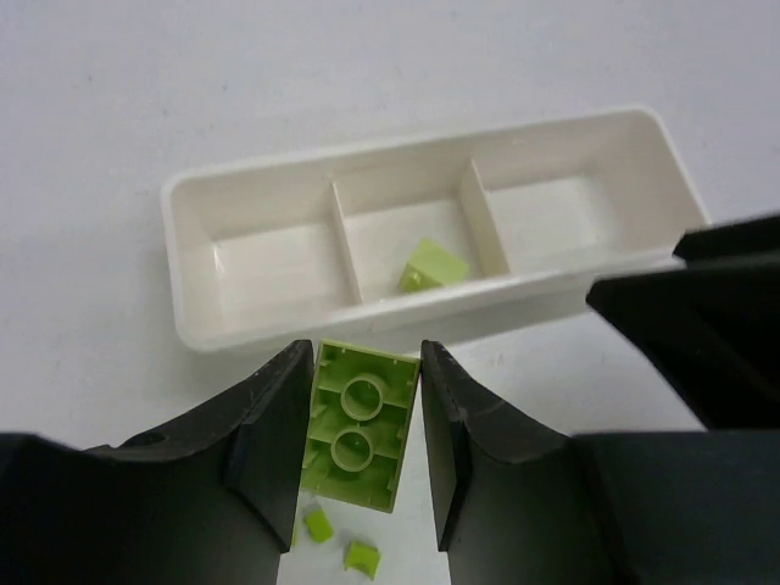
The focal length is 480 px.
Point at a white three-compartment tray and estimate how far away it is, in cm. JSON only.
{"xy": [244, 332], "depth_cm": 22.1}
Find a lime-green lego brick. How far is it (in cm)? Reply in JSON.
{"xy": [356, 421], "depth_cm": 14.7}
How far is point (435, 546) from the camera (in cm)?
25.8
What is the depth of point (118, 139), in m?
0.31
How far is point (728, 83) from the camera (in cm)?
39.0
